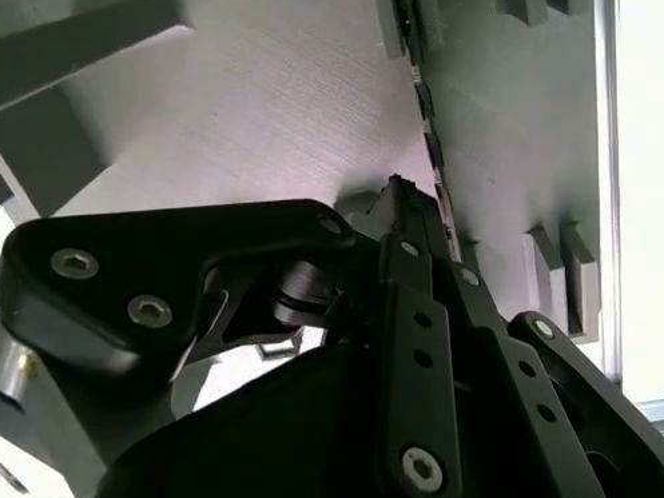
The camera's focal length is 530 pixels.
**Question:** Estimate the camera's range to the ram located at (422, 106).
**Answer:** 148 mm.

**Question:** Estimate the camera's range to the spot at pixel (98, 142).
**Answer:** 178 mm.

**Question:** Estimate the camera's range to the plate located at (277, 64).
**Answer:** 161 mm.

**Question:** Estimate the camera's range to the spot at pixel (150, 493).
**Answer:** 57 mm.

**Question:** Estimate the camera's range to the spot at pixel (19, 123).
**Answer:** 149 mm.

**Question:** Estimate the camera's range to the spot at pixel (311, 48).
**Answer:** 157 mm.

